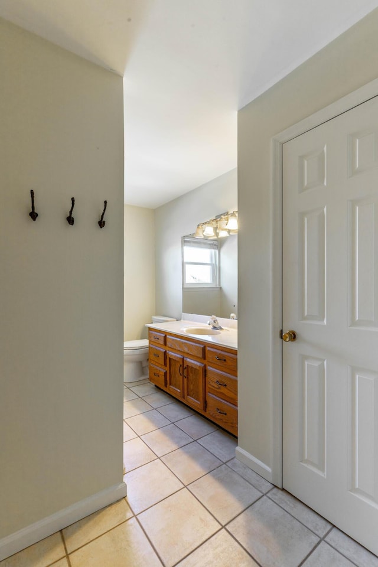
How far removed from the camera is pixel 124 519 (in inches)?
52.8

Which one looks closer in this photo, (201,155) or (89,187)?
(89,187)

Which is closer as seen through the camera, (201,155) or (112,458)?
(112,458)

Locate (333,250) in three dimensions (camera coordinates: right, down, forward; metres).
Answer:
(0.73, -0.17, 1.29)

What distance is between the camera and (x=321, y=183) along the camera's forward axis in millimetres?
1347

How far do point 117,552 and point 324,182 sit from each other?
2.03m

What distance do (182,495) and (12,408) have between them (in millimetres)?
1061

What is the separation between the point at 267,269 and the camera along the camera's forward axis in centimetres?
160

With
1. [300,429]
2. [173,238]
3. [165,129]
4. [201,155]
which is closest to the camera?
[300,429]

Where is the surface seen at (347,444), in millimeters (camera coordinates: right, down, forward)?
(767, 778, 1246)

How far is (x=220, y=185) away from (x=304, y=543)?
9.42 feet

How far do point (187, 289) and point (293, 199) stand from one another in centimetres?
205

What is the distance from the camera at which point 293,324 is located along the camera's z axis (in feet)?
4.86

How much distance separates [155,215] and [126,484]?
3.35 metres

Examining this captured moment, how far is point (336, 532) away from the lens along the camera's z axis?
1264 millimetres

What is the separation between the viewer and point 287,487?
4.97 feet

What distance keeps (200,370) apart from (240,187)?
1540mm

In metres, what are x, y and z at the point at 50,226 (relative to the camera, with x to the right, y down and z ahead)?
(-0.69, -0.29, 1.29)

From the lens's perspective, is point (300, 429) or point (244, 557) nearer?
point (244, 557)

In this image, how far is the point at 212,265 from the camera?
3.01 meters

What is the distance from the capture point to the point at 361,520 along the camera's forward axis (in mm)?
1197

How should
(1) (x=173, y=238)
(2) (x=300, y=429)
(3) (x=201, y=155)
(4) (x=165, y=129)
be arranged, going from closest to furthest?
(2) (x=300, y=429) < (4) (x=165, y=129) < (3) (x=201, y=155) < (1) (x=173, y=238)

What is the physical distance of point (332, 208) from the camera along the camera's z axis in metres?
1.30
